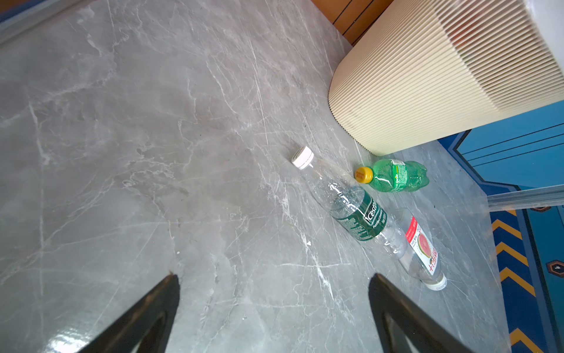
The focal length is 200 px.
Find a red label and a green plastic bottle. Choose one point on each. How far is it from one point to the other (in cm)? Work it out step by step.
Red label: at (410, 234), depth ≈ 36.1 cm
Green plastic bottle: at (392, 175), depth ≈ 37.7 cm
Difference in the image plane ≈ 10.3 cm
Depth difference = 37.7 - 36.1 = 1.6 cm
Straight-line distance = sqrt(difference in the image plane^2 + depth difference^2) = sqrt(10.3^2 + 1.6^2) = 10.4 cm
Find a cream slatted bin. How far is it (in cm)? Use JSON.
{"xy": [449, 66], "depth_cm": 25.0}
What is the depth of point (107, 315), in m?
0.181
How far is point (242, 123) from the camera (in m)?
0.302
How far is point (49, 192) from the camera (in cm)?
18.3
